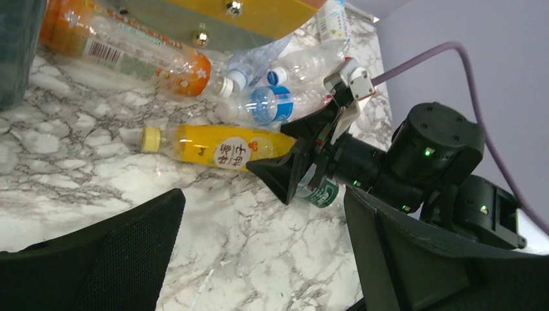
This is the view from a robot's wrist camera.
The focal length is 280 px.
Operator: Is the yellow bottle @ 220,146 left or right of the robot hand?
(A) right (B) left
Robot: (B)
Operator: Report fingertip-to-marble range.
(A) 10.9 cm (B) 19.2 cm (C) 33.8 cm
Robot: (C)
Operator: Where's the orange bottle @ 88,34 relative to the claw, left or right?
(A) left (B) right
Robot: (A)
